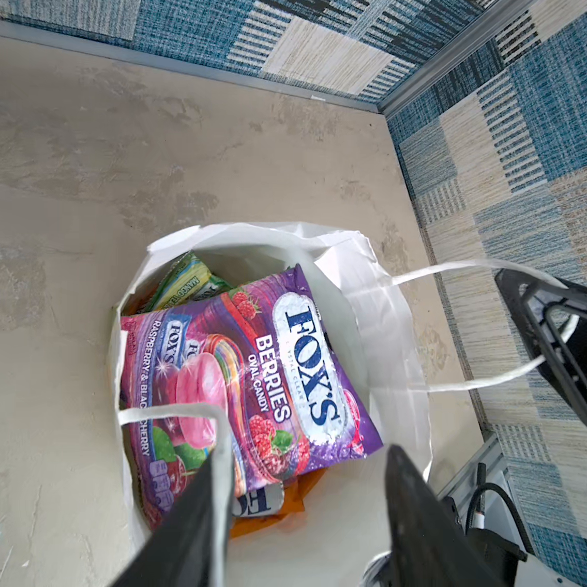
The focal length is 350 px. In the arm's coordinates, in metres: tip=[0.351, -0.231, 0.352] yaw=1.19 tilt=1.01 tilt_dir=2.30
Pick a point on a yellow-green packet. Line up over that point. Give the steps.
Yellow-green packet: pixel (190, 283)
Where the gripper would land: (149, 441)
Error right in the picture ≈ 0.012 m
Error up in the picture ≈ 0.102 m
Picture right, in the arm's axes = (cos(yaw), sin(yaw)) = (cos(1.19), sin(1.19)) = (0.372, 0.928)
Picture up, in the arm's axes = (-sin(yaw), cos(yaw)) = (-0.928, 0.372)
Move = error right × picture right + error up × picture up = 0.012 × (0.372, 0.928) + 0.102 × (-0.928, 0.372) = (-0.090, 0.049) m
Goal = tip + move = (0.351, -0.231) + (-0.090, 0.049) = (0.261, -0.182) m
Distance to move = √((-0.090)² + 0.049²) = 0.102 m
Lined up to begin with (within 0.02 m)? 0.102 ≥ 0.02, so no
